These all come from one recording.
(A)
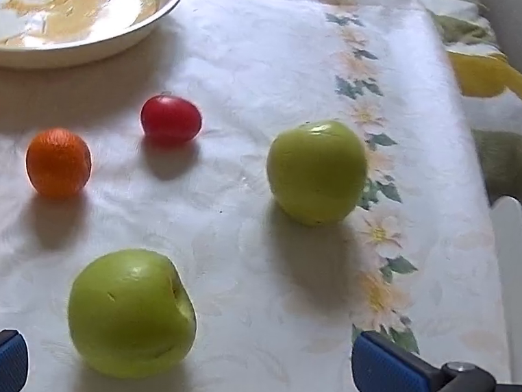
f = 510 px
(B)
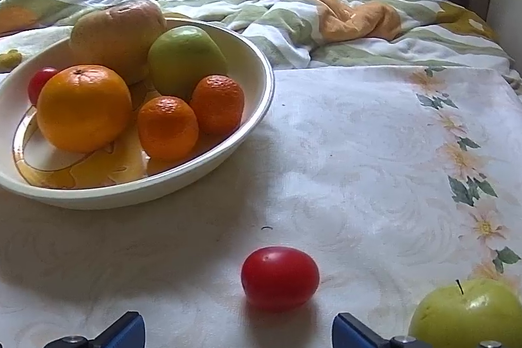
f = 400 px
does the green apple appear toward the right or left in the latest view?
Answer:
Right
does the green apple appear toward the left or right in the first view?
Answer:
Left
